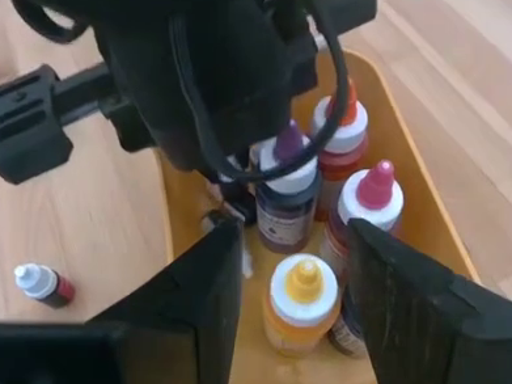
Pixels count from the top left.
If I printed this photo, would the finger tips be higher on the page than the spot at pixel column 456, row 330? Yep
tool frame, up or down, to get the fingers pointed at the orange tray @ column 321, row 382 down
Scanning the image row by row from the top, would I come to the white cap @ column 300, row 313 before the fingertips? Nope
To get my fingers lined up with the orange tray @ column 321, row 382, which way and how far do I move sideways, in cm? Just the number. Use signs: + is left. -2.6
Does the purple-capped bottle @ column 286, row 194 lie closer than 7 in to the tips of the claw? Yep
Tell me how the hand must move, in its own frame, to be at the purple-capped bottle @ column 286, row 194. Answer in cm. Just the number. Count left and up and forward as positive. -0.4, -2.7, 9.7
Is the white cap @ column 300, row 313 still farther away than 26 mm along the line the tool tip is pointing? Yep
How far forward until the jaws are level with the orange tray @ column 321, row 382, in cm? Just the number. 8.7
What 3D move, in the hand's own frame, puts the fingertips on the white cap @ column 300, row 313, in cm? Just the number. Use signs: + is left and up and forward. -0.7, -5.4, 4.3
